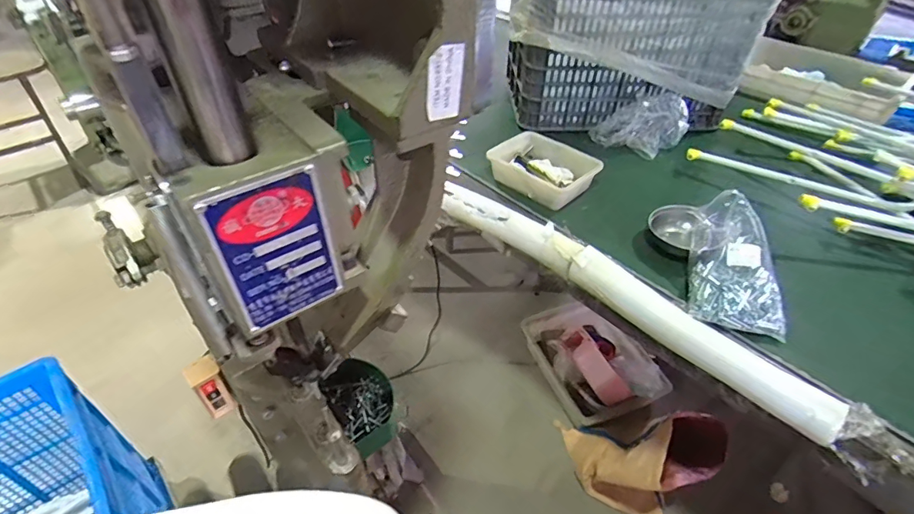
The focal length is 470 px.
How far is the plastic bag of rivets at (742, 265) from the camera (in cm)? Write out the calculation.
Endpoints: (736, 189), (736, 331)
Physical span ~ 25.6 cm
Span in the image = 331 - 189 = 142 px
Distance = focal length * physical span / span in the image = 470 * 25.6 / 142 = 84.7 cm
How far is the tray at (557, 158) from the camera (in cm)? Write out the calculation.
Endpoints: (495, 146), (586, 191)
Physical span ~ 25.0 cm
Span in the image = sqrt((586 - 495)**2 + (191 - 146)**2) = 102 px
Distance = focal length * physical span / span in the image = 470 * 25.0 / 102 = 115.2 cm
